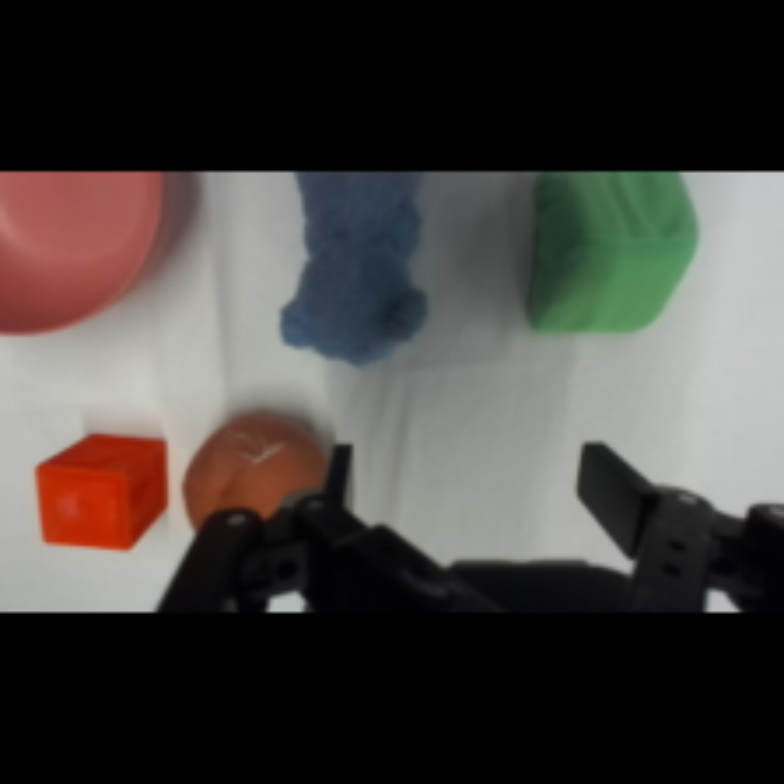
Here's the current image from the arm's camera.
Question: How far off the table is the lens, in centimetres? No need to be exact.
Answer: The camera is at 28 cm.

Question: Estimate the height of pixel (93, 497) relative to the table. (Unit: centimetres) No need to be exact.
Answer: Its height is 4 cm.

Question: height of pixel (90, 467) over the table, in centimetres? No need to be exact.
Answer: It's 4 cm up.

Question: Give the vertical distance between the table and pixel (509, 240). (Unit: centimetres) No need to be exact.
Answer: It's 0 cm up.

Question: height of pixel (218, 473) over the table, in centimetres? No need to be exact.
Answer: It's 5 cm up.

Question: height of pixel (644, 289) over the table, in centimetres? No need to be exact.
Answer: It's 5 cm up.

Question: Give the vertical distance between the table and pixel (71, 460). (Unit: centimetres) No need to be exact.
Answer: Its height is 3 cm.

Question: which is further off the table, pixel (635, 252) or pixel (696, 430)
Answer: It's pixel (635, 252).

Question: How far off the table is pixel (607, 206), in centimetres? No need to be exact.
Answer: It's 4 cm up.

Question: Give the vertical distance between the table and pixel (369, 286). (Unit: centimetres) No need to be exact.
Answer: Its height is 7 cm.

